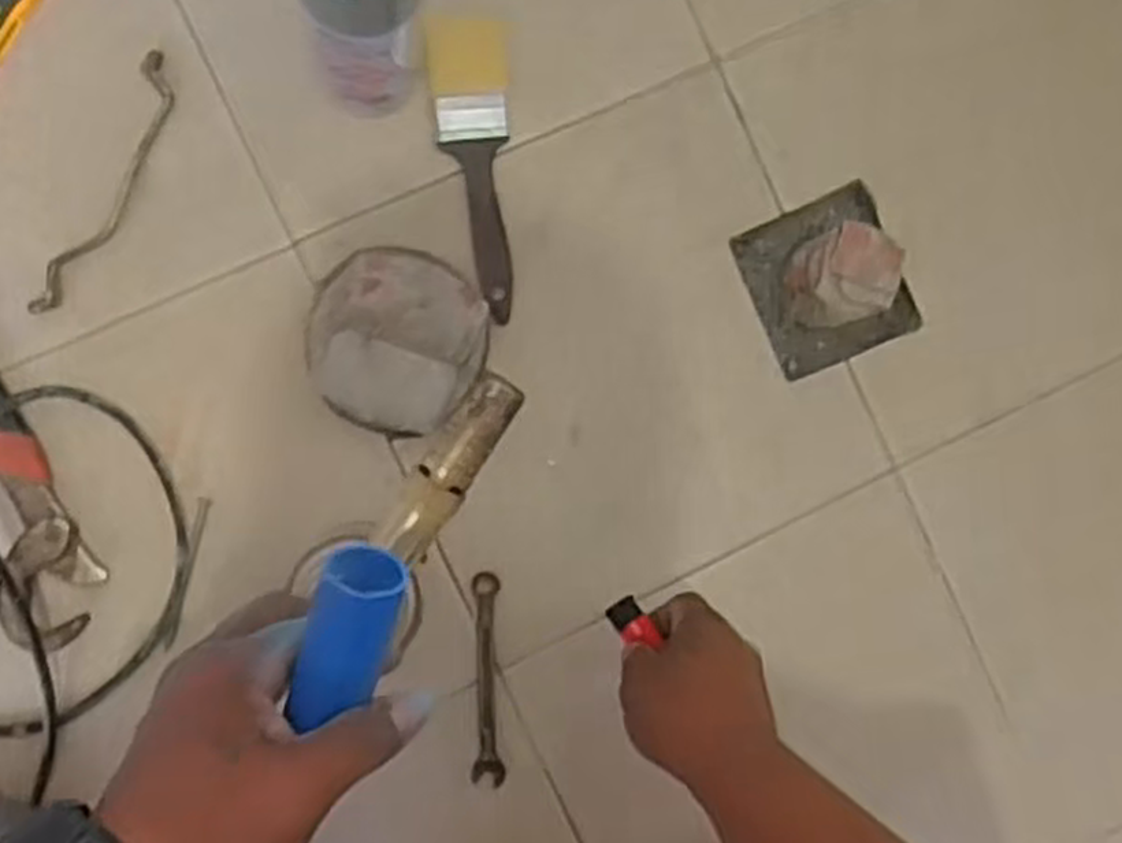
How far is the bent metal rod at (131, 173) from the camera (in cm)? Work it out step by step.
Opposite edges: (163, 52), (42, 313)
True size across the view ≈ 17.3 cm
Size in the image = √((163 - 42)² + (313 - 52)²) = 288 px
Focal length ≈ 1070 px
Depth = focal length × true size / size in the image = 1070 × 17.3 / 288 = 64.3 cm
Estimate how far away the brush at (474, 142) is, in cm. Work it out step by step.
Opposite edges: (484, 17), (493, 322)
True size across the view ≈ 19.2 cm
Size in the image = √((493 - 484)² + (322 - 17)²) = 305 px
Depth = focal length × true size / size in the image = 1070 × 19.2 / 305 = 67.4 cm
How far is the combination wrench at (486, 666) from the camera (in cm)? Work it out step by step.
Opposite edges: (493, 573), (493, 786)
True size across the view ≈ 13.7 cm
Size in the image = 786 - 573 = 213 px
Depth = focal length × true size / size in the image = 1070 × 13.7 / 213 = 68.8 cm
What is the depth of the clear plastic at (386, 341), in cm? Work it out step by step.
Opposite edges: (397, 246), (397, 436)
True size across the view ≈ 11.7 cm
Size in the image = 436 - 246 = 190 px
Depth = focal length × true size / size in the image = 1070 × 11.7 / 190 = 65.9 cm
